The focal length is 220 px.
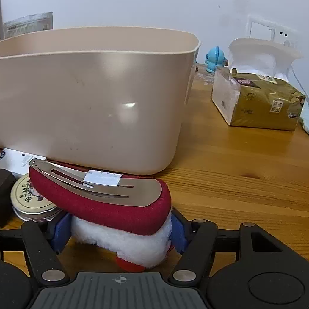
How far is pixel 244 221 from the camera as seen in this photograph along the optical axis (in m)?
0.183

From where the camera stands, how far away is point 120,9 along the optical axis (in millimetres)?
531

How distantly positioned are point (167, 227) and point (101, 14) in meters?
0.635

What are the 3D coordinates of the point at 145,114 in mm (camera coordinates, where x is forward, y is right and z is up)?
(162, -7, 29)

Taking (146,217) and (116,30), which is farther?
(116,30)

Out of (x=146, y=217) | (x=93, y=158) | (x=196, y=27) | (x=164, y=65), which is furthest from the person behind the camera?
(x=196, y=27)

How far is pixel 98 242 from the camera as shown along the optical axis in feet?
0.383

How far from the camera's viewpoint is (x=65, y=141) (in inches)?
7.44

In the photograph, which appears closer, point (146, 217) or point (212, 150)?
point (146, 217)

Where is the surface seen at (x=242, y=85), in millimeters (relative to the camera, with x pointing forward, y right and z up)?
(277, 122, 92)

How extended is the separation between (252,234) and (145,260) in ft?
0.193

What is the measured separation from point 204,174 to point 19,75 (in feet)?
0.649

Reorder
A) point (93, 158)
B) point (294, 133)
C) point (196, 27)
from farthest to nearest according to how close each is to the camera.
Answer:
point (196, 27), point (294, 133), point (93, 158)

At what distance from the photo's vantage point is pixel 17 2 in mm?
500

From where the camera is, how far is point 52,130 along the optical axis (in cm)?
18.2

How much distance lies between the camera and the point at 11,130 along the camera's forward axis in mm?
192

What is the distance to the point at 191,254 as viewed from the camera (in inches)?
2.82

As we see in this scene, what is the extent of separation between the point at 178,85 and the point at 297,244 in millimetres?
175

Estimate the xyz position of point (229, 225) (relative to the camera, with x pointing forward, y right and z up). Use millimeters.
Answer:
(179, 67, -60)

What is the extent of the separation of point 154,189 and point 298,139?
0.312 meters

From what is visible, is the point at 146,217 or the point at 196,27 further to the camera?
the point at 196,27

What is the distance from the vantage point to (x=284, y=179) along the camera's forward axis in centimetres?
23.3

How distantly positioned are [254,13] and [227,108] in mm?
426
